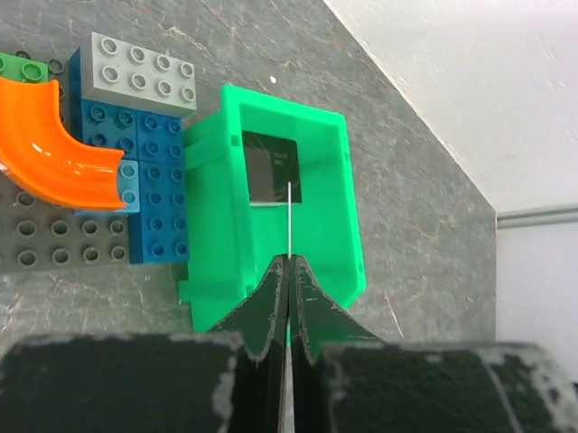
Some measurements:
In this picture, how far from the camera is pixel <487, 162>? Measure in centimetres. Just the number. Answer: 68.4
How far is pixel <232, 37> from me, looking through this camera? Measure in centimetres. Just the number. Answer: 34.7
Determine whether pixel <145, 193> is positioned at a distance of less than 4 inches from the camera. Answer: no
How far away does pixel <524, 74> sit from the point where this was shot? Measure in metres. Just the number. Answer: 0.499
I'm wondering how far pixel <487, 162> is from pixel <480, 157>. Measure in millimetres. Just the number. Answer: 21
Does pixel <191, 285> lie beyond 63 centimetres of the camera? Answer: no
